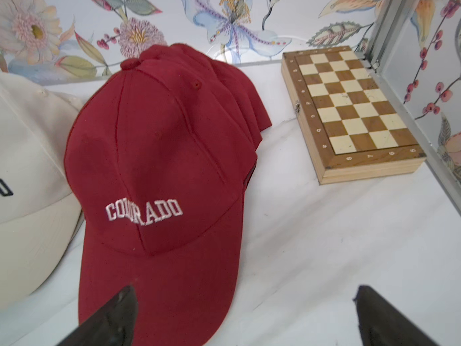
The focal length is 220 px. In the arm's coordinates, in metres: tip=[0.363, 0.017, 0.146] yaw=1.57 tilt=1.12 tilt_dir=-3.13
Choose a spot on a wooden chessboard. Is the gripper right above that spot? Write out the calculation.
Wooden chessboard: pixel (355, 112)
Going straight down, the gripper lands at: (252, 330)
Error right in the image ~ 0.145 m
Error up in the image ~ 0.229 m
Image right, in the arm's axes = (cos(yaw), sin(yaw)) = (cos(1.57), sin(1.57)) = (0.001, 1.000)
Image up, in the arm's axes = (-sin(yaw), cos(yaw)) = (-1.000, 0.001)
Move = error right * image right + error up * image up = 0.145 * (0.001, 1.000) + 0.229 * (-1.000, 0.001) = (-0.229, 0.145) m
New position = tip + move = (0.363, 0.017) + (-0.229, 0.145) = (0.134, 0.162) m
Distance to move = sqrt((-0.229)**2 + 0.145**2) = 0.271 m
Lined up (within 0.02 m)? 0.271 >= 0.02, so no
